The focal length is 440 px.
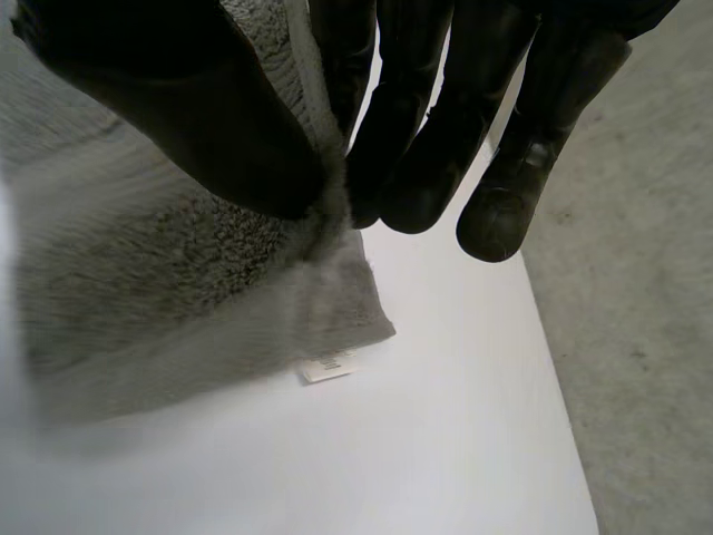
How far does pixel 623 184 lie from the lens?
56.5 centimetres

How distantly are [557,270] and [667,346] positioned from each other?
159mm

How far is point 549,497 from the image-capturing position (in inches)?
20.40

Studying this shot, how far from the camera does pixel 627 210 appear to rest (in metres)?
0.56

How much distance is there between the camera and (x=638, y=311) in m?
0.55

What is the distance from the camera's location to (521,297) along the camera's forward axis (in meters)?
0.61

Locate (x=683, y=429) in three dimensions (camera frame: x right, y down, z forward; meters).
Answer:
(0.396, 0.199, 0.520)

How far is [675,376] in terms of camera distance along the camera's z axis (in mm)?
526

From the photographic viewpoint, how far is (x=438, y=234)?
0.51m

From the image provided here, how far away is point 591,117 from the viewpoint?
591 mm

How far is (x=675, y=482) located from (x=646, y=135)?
1.399 ft

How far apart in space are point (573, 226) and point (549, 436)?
28.1 cm

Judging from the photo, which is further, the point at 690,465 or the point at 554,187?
the point at 554,187

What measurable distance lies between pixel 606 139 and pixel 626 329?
0.822 ft

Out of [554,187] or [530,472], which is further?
[554,187]

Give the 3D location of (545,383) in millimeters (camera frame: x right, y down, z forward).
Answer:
(258, 161, 585)

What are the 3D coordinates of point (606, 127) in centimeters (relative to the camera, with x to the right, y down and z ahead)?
(33.8, -18.1, 57.9)

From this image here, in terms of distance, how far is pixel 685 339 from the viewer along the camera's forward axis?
0.52 meters

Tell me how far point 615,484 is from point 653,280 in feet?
0.89

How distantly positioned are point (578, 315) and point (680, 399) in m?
0.15
